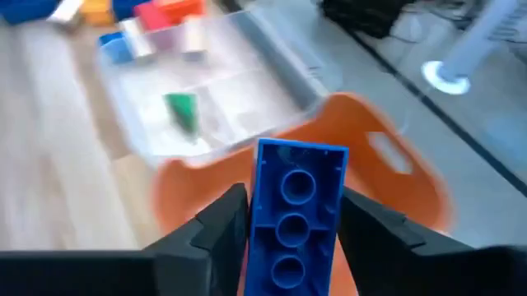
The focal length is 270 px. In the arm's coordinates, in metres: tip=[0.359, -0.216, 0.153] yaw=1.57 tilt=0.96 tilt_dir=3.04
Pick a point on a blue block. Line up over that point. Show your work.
Blue block: at (300, 168)
Going straight down, the gripper lands at: (292, 194)
Error right in the image ≈ -0.001 m
Error up in the image ≈ 0.001 m
Image right, in the arm's axes = (cos(yaw), sin(yaw)) = (cos(1.57), sin(1.57)) = (0.001, 1.000)
Image up, in the arm's axes = (-sin(yaw), cos(yaw)) = (-1.000, 0.001)
Move = error right × image right + error up × image up = -0.001 × (0.001, 1.000) + 0.001 × (-1.000, 0.001) = (-0.001, -0.001) m
Target = tip + move = (0.359, -0.216) + (-0.001, -0.001) = (0.358, -0.217) m
Length of the move = √((-0.001)² + (-0.001)²) = 0.001 m
Lined up before the move (within 0.02 m)? 0.001 < 0.02, so yes
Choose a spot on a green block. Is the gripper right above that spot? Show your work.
Green block: at (179, 101)
Going straight down, the gripper lands at: (292, 194)
Error right in the image ≈ -0.086 m
Error up in the image ≈ 0.151 m
Image right, in the arm's axes = (cos(yaw), sin(yaw)) = (cos(1.57), sin(1.57)) = (0.001, 1.000)
Image up, in the arm's axes = (-sin(yaw), cos(yaw)) = (-1.000, 0.001)
Move = error right × image right + error up × image up = -0.086 × (0.001, 1.000) + 0.151 × (-1.000, 0.001) = (-0.151, -0.086) m
Target = tip + move = (0.359, -0.216) + (-0.151, -0.086) = (0.208, -0.302) m
Length of the move = √((-0.151)² + (-0.086)²) = 0.174 m
Lined up (within 0.02 m)? 0.174 ≥ 0.02, so no
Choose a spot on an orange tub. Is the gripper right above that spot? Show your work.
Orange tub: at (189, 186)
Going straight down, the gripper lands at: (292, 194)
Error right in the image ≈ -0.061 m
Error up in the image ≈ 0.055 m
Image right, in the arm's axes = (cos(yaw), sin(yaw)) = (cos(1.57), sin(1.57)) = (0.001, 1.000)
Image up, in the arm's axes = (-sin(yaw), cos(yaw)) = (-1.000, 0.001)
Move = error right × image right + error up × image up = -0.061 × (0.001, 1.000) + 0.055 × (-1.000, 0.001) = (-0.055, -0.061) m
Target = tip + move = (0.359, -0.216) + (-0.055, -0.061) = (0.304, -0.277) m
Length of the move = √((-0.055)² + (-0.061)²) = 0.082 m
Lined up (within 0.02 m)? 0.082 ≥ 0.02, so no
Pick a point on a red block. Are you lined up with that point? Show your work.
Red block: at (152, 17)
Going straight down, the gripper lands at: (292, 194)
Error right in the image ≈ -0.146 m
Error up in the image ≈ 0.290 m
Image right, in the arm's axes = (cos(yaw), sin(yaw)) = (cos(1.57), sin(1.57)) = (0.001, 1.000)
Image up, in the arm's axes = (-sin(yaw), cos(yaw)) = (-1.000, 0.001)
Move = error right × image right + error up × image up = -0.146 × (0.001, 1.000) + 0.290 × (-1.000, 0.001) = (-0.290, -0.146) m
Target = tip + move = (0.359, -0.216) + (-0.290, -0.146) = (0.069, -0.362) m
Length of the move = √((-0.290)² + (-0.146)²) = 0.325 m
Lined up (within 0.02 m)? 0.325 ≥ 0.02, so no
